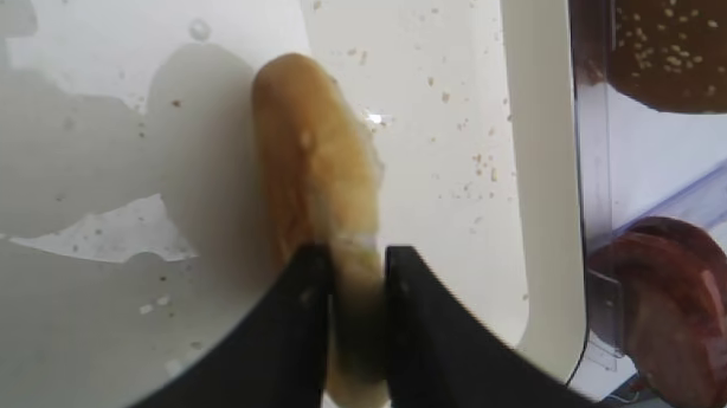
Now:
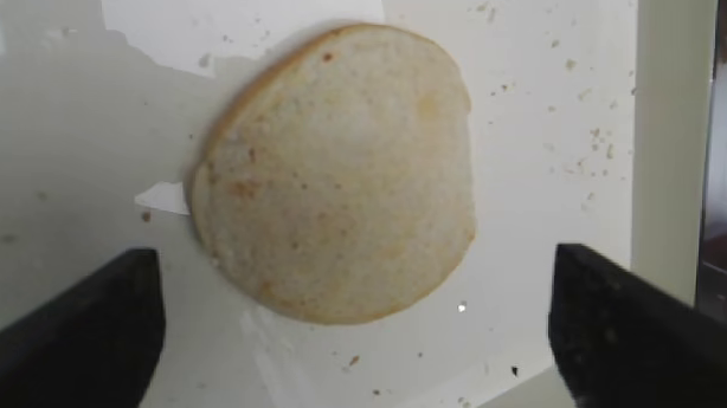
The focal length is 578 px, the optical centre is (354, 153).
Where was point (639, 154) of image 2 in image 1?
[522, 174]
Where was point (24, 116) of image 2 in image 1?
out of view
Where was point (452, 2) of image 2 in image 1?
[324, 48]
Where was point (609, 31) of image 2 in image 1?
[479, 64]
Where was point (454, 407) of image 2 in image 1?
out of view
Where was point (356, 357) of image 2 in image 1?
hidden
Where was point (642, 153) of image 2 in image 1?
[524, 173]
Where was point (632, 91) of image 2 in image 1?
[509, 118]
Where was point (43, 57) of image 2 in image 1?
out of view
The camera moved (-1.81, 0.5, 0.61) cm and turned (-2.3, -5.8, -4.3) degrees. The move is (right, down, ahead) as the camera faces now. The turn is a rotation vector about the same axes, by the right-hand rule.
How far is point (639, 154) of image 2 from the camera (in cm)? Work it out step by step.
In image 1: (522, 174)
Lens distortion: small
With the camera's turn undone = (522, 174) rotated by (2.3, 5.8, 4.3) degrees = (586, 166)
Shift in x = 586 - 639 = -53 px
Pixels from centre = 586 - 354 = 232 px
Depth = (focal length × move right - pixels from centre × move ahead) / shift = (578 × (-1.81) - 232 × 0.61) / (-53) = (-1046.18 - 141.52) / (-53) = -1187.7 / (-53) = 22.4 cm
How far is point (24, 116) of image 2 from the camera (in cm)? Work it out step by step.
In image 1: out of view, so can't triangulate
Depth ≈ 13.4 cm
